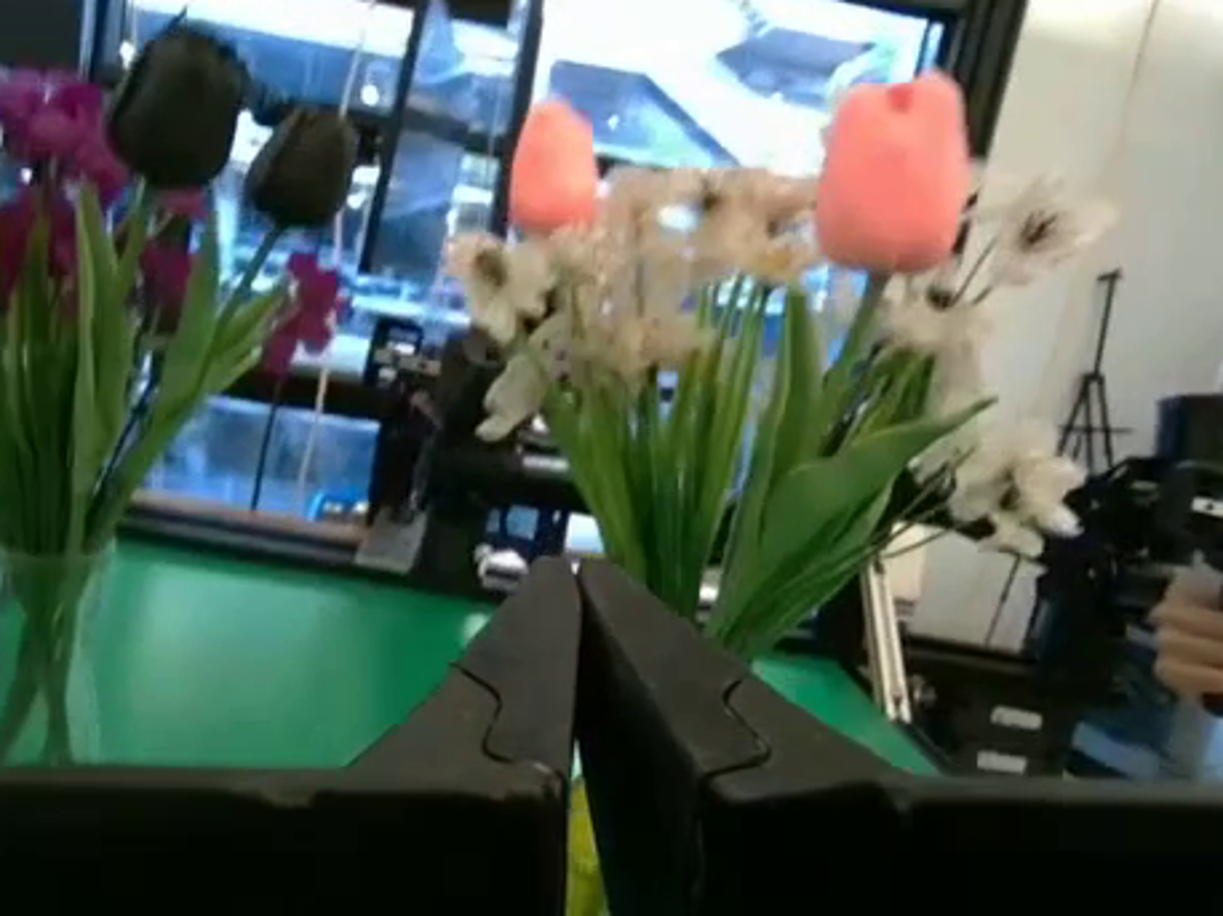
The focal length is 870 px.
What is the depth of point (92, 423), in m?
0.293
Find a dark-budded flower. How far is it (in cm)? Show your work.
Location: (174, 110)
Edges: (145, 178), (214, 40)
Apparent size = √((214 − 145)² + (178 − 40)²) = 154 px
True size ≈ 4.4 cm
Depth = focal length × true size ÷ apparent size = 870 × 4.4 ÷ 154 = 24.9 cm
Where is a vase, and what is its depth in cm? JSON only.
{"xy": [38, 706], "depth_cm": 32.5}
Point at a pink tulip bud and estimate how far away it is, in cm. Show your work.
Location: (893, 182)
Edges: (891, 86), (891, 271)
Apparent size = 271 − 86 = 185 px
True size ≈ 5.0 cm
Depth = focal length × true size ÷ apparent size = 870 × 5.0 ÷ 185 = 23.5 cm
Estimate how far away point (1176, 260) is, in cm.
280.8
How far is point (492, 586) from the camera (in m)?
0.773
